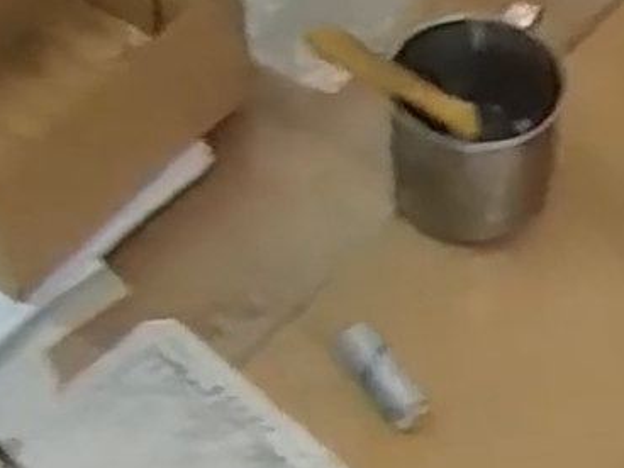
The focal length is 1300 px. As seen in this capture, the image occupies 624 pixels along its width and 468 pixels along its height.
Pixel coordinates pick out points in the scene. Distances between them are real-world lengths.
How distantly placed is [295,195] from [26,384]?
7.17 inches

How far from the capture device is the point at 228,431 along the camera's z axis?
0.65 m

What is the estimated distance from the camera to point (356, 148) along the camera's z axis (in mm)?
750

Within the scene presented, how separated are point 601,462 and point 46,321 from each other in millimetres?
297

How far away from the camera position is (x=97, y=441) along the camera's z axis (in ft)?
2.12

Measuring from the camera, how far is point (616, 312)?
65.6 cm

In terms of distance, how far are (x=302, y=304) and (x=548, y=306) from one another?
0.424 feet

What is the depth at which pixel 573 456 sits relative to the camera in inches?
25.00

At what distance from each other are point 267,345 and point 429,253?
105mm

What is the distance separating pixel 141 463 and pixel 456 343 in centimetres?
17.2

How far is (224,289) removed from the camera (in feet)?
2.30

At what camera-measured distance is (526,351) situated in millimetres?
659

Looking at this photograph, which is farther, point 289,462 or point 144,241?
point 144,241

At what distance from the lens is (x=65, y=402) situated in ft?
2.17

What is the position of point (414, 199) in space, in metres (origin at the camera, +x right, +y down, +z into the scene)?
(0.056, -0.019, 0.710)

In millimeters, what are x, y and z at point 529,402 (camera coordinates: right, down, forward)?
(110, 85, 649)

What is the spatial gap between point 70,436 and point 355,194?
209mm

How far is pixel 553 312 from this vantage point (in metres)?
0.67

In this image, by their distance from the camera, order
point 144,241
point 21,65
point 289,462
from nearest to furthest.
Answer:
point 289,462 → point 144,241 → point 21,65

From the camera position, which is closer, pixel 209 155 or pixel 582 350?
pixel 582 350

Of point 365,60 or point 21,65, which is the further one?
point 21,65

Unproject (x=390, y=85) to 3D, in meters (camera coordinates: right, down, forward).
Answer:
(0.040, -0.075, 0.658)

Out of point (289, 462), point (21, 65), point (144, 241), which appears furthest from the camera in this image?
point (21, 65)
